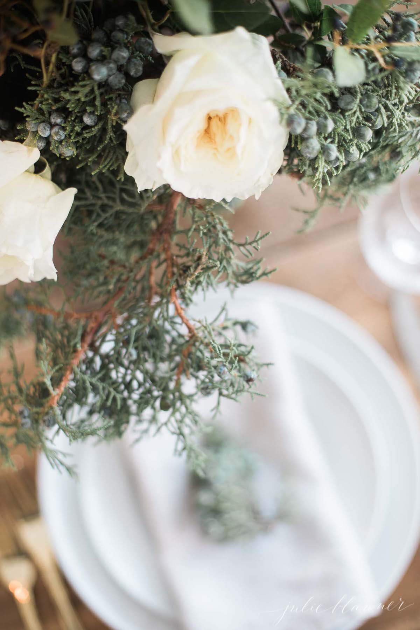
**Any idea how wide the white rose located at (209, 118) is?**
79 millimeters

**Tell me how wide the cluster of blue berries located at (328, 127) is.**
48 millimeters

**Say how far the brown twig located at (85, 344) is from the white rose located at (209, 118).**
166 millimeters

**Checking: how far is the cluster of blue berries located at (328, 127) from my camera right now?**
323 millimeters

